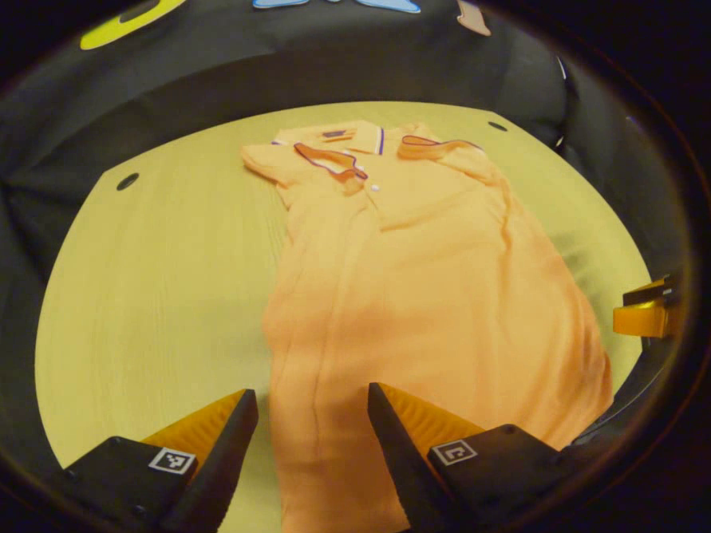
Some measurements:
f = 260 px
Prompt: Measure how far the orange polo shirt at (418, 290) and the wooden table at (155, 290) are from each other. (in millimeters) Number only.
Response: 260

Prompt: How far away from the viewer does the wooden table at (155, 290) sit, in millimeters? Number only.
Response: 204

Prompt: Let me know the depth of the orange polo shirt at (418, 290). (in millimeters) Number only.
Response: 213

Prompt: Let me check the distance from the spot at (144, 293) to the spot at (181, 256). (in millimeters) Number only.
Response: 63

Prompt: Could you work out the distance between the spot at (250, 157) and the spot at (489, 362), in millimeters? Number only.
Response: 394

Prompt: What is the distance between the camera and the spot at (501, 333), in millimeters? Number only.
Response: 195

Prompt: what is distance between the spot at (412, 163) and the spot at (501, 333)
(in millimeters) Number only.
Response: 262

